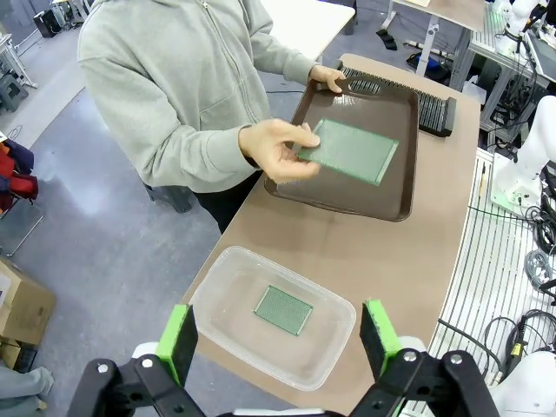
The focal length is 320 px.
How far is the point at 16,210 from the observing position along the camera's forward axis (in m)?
2.002

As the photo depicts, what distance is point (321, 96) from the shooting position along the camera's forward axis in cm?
80.4

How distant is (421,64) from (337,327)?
1.912m

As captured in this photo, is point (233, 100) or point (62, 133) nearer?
point (233, 100)

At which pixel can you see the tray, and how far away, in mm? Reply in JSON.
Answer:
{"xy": [348, 189], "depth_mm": 656}

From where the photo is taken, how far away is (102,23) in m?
0.431

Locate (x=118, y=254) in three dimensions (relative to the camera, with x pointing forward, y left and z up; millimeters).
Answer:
(1769, 1006, -275)

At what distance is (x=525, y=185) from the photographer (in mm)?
863

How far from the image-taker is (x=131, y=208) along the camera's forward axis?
1.920 meters

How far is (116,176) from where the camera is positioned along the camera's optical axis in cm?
205.6

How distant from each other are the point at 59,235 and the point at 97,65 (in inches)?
76.29

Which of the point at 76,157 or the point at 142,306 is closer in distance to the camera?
the point at 142,306

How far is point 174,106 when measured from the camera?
57.7cm

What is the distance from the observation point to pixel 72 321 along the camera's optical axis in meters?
1.563

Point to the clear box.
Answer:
[216,300]

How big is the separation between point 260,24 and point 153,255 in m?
1.443

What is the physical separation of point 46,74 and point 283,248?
13.978 ft

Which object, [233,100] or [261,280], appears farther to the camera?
[261,280]

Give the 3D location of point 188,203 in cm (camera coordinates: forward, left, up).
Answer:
(189.1, 56.3, 4.5)
